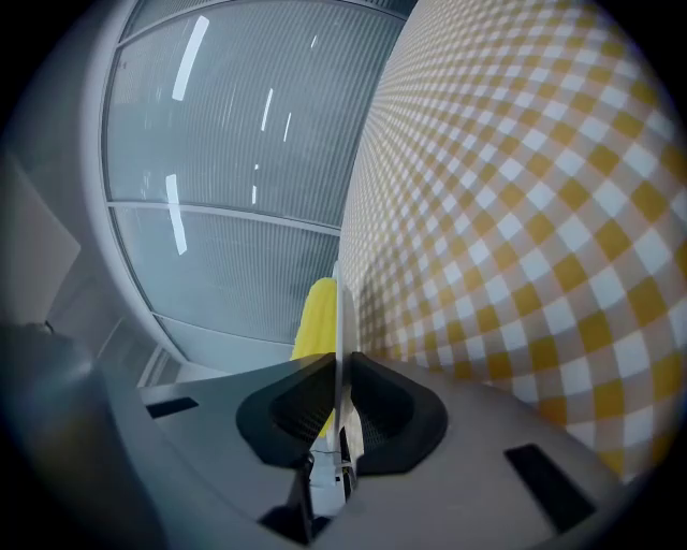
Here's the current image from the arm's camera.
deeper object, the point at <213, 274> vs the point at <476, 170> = point at <213, 274>
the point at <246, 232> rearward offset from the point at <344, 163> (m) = 0.126
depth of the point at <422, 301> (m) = 0.102
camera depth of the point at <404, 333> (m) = 0.114
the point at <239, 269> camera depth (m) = 0.836
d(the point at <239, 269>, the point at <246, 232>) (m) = 0.240
